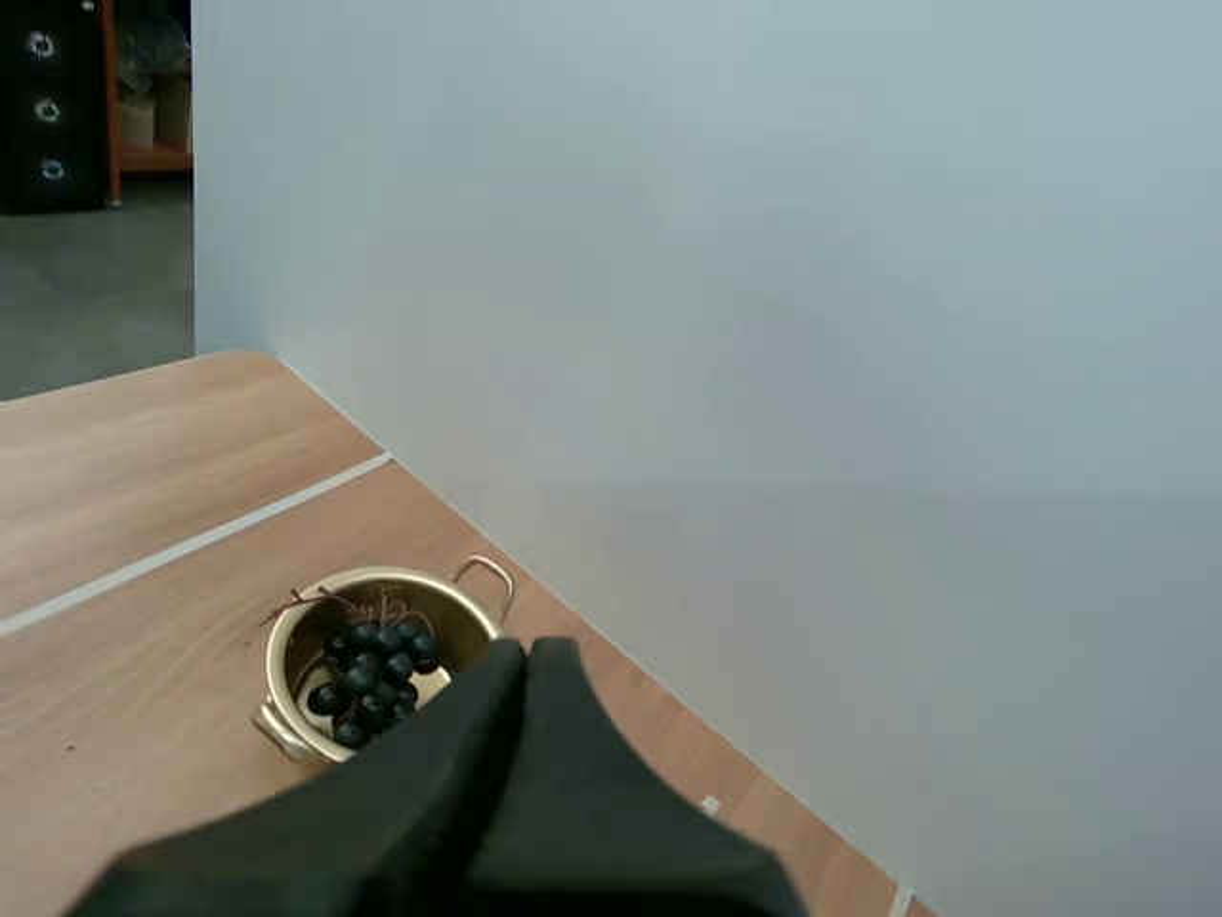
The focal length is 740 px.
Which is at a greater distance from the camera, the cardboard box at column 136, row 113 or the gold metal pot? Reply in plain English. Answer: I'd go with the cardboard box.
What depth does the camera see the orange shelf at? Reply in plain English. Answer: 217.8 centimeters, roughly.
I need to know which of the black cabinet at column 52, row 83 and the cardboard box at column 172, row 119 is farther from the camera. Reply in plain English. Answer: I think the cardboard box.
